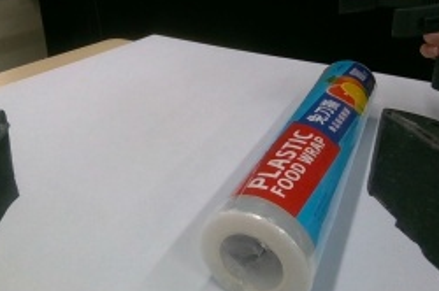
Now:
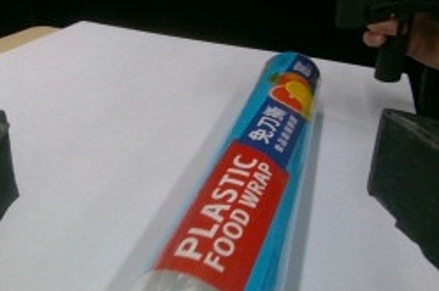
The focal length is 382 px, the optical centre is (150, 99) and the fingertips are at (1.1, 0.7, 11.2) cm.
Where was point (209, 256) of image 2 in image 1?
[273, 188]
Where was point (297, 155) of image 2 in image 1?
[349, 137]
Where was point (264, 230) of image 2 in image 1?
[317, 178]
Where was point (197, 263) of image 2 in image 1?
[264, 190]
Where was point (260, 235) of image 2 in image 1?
[314, 181]
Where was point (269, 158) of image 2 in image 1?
[323, 134]
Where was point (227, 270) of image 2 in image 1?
[287, 197]
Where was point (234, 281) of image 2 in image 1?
[292, 204]
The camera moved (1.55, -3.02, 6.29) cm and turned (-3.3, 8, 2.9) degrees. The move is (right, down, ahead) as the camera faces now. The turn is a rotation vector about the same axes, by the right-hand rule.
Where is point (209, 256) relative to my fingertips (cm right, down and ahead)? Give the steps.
Match in image 1: (273, 188)
Lens distortion: small
Without the rotation = (273, 188) rotated by (3.3, -8, -2.9) degrees = (219, 158)
Parallax in y = 158 - 256 = -98 px
Pixels from centre = 158 - 99 = 59 px
Depth = (focal length * move down - pixels from centre * move ahead) / parallax = (382 * (-3.02) - 59 * 6.29) / (-98) = (-1153.64 - 371.11) / (-98) = -1524.75 / (-98) = 15.6 cm
Right of the camera = (x - centre x) * depth / focal length = (209 - 150) * 15.6 / 382 = 2.4 cm
Down from the camera = (y - centre y) * depth / focal length = (256 - 99) * 15.6 / 382 = 6.4 cm
From the fingertips = (right, down, depth) - fingertips = (2.4, 6.4, 15.6) - (1.1, 0.7, 11.2) = (1.3, 5.7, 4.4) cm
Is that point where the fingertips would close? no
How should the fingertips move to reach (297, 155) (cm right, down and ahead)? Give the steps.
Match in image 1: (349, 137)
Lens distortion: small
Without the rotation = (349, 137) rotated by (3.3, -8, -2.9) degrees = (286, 105)
Parallax in y = 105 - 155 = -50 px
Pixels from centre = 105 - 99 = 6 px
Depth = (focal length * move down - pixels from centre * move ahead) / parallax = (382 * (-3.02) - 6 * 6.29) / (-50) = (-1153.64 - 37.74) / (-50) = -1191.38 / (-50) = 23.8 cm
Right of the camera = (x - centre x) * depth / focal length = (297 - 150) * 23.8 / 382 = 9.2 cm
Down from the camera = (y - centre y) * depth / focal length = (155 - 99) * 23.8 / 382 = 3.5 cm
From the fingertips = (right, down, depth) - fingertips = (9.2, 3.5, 23.8) - (1.1, 0.7, 11.2) = (8.1, 2.8, 12.6) cm
Is that point where the fingertips would close? no
